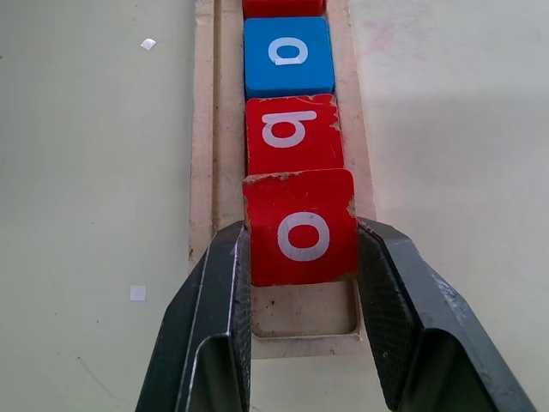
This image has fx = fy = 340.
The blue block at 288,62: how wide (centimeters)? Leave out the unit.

3.1

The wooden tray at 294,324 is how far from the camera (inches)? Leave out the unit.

4.2

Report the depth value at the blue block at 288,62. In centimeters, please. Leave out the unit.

12.1

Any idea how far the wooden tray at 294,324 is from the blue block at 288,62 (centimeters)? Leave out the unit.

9.0

